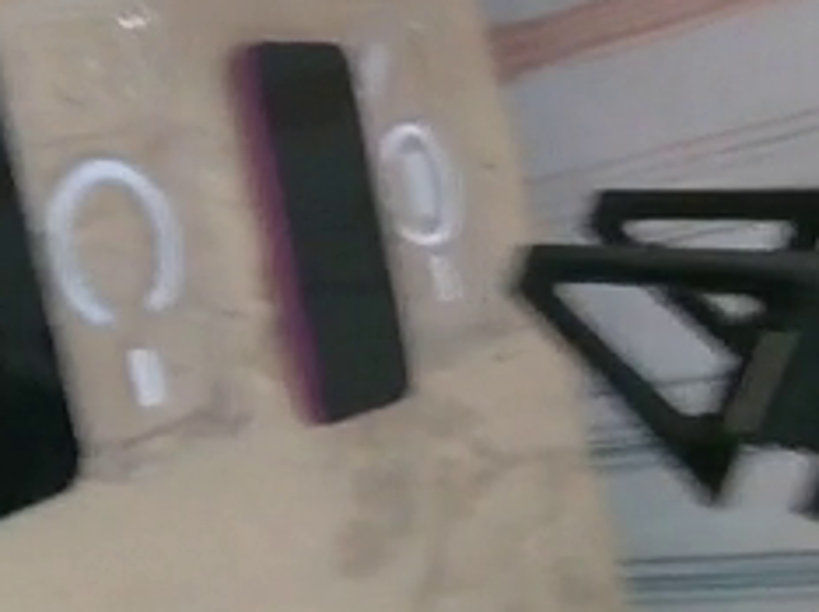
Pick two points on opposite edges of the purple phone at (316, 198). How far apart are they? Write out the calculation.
Actual size ≈ 14.7 cm
Edges: (287, 44), (358, 415)
Size in pixels = √((358 − 287)² + (415 − 44)²) = 378 px
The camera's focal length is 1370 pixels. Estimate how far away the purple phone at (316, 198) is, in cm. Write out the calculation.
Depth = focal length × actual size ÷ size in pixels = 1370 × 14.7 ÷ 378 = 53.3 cm
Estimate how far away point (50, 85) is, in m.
0.44
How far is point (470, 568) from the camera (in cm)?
57.3
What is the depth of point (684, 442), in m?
0.35
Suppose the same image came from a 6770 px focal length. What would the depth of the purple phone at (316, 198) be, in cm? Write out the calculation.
Depth = focal length × actual size ÷ size in pixels = 6770 × 14.7 ÷ 378 = 263.3 cm
